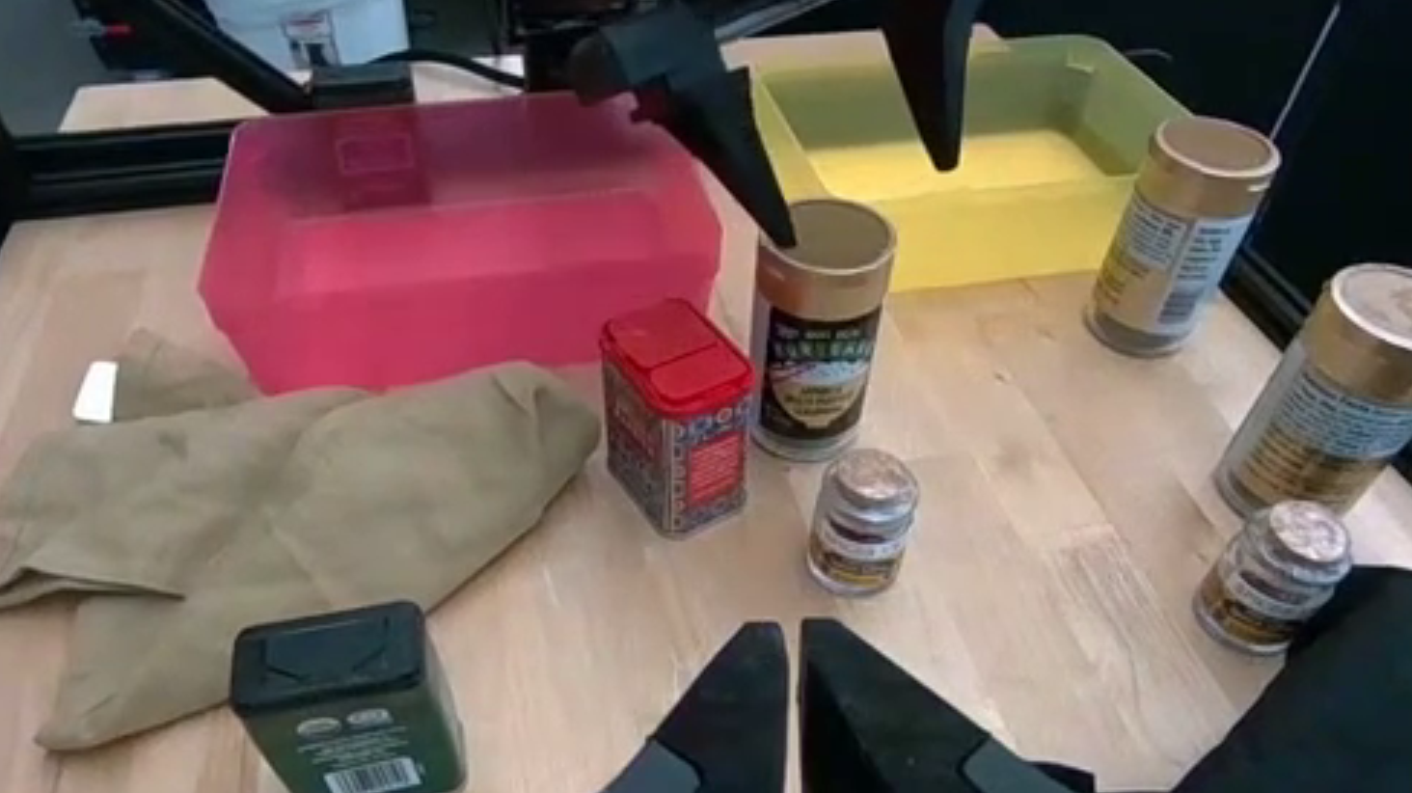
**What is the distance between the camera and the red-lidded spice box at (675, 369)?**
about 38.1 cm

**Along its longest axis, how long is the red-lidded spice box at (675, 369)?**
about 10.1 cm

